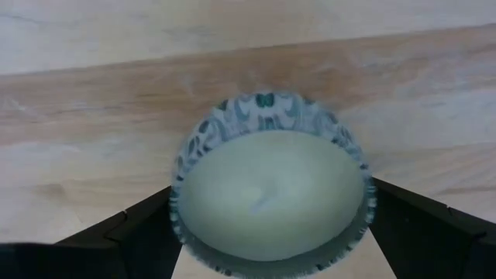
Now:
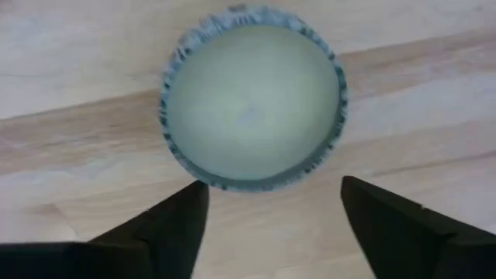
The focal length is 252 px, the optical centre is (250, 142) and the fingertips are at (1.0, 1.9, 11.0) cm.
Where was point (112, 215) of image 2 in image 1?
[120, 203]
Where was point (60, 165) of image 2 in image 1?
[71, 138]
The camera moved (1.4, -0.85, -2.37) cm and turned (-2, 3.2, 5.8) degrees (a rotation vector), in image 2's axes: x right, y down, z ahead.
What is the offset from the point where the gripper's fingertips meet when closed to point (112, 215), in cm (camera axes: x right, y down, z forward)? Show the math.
Same point in image 1: (120, 203)
Lens distortion: small
Corrected for the turn = (120, 203) rotated by (2, -3.2, -5.8) degrees = (110, 209)
Disparity in y = 209 - 215 = -6 px, too small to triangulate
Depth by eye: about 14.0 cm
Right of the camera = (x - centre x) * depth / focal length = (112 - 250) * 14.0 / 252 = -7.7 cm
Down from the camera = (y - centre y) * depth / focal length = (215 - 142) * 14.0 / 252 = 4.1 cm
Offset = (right, down, depth) - fingertips = (-7.7, 4.1, 14.0) - (1.0, 1.9, 11.0) = (-8.7, 2.2, 3.0) cm
Between the fingers? no
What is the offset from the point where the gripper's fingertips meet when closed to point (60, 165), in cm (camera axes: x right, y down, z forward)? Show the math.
Same point in image 1: (71, 138)
Lens distortion: small
Corrected for the turn = (71, 138) rotated by (2, -3.2, -5.8) degrees = (49, 148)
Disparity in y = 148 - 165 = -17 px
Pixels from centre = 148 - 142 = 6 px
Depth = (focal length * move down - pixels from centre * move ahead) / disparity = (252 * (-0.85) - 6 * (-2.37)) / (-17) = (-214.2 - (-14.22)) / (-17) = -199.98 / (-17) = 11.8 cm
Right of the camera = (x - centre x) * depth / focal length = (60 - 250) * 11.8 / 252 = -8.9 cm
Down from the camera = (y - centre y) * depth / focal length = (165 - 142) * 11.8 / 252 = 1.1 cm
Offset = (right, down, depth) - fingertips = (-8.9, 1.1, 11.8) - (1.0, 1.9, 11.0) = (-9.9, -0.8, 0.8) cm
Between the fingers? no
